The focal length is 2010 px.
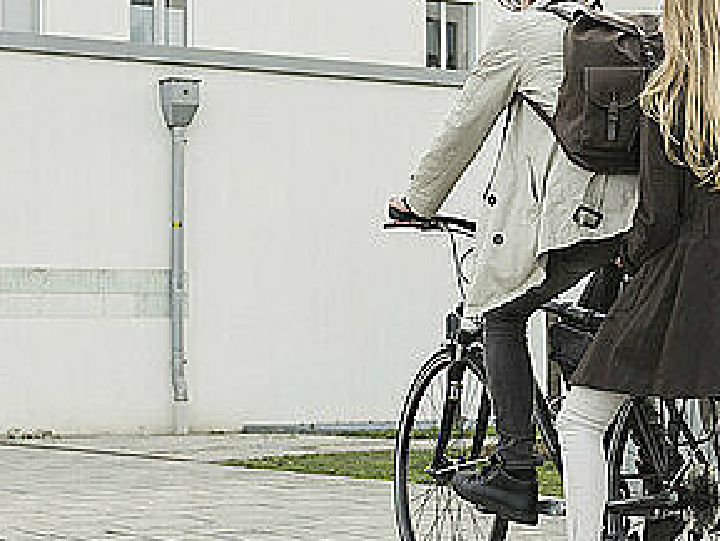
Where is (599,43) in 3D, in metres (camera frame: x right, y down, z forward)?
(0.70, -0.66, 5.85)

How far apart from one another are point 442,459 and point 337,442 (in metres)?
10.3

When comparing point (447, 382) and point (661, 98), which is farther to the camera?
point (447, 382)

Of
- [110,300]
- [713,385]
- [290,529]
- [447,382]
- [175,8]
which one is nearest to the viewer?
[713,385]

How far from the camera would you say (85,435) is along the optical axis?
1950 cm

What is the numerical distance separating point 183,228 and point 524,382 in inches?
549

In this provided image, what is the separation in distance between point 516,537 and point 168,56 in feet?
39.6

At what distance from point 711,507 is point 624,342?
1.76 ft

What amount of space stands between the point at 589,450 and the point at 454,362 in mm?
932

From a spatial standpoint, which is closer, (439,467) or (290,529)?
(439,467)

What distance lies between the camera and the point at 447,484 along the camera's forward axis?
6699mm

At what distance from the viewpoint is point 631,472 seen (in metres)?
5.85

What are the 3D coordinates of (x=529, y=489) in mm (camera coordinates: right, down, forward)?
(518, 670, 6116)

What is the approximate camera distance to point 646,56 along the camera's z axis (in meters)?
5.86

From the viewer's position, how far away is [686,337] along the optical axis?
18.1ft

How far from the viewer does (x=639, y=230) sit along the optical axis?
5.66 meters

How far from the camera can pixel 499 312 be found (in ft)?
20.0

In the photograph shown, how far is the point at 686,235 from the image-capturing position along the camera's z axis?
220 inches

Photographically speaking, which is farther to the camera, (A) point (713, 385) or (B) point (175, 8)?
(B) point (175, 8)

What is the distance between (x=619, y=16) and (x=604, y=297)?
2.79 ft

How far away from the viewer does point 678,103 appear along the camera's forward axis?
5.61m

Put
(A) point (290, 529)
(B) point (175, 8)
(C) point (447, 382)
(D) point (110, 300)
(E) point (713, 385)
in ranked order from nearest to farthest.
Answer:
(E) point (713, 385) < (C) point (447, 382) < (A) point (290, 529) < (D) point (110, 300) < (B) point (175, 8)

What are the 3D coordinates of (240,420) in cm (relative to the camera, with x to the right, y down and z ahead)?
(-120, 151, 2027)
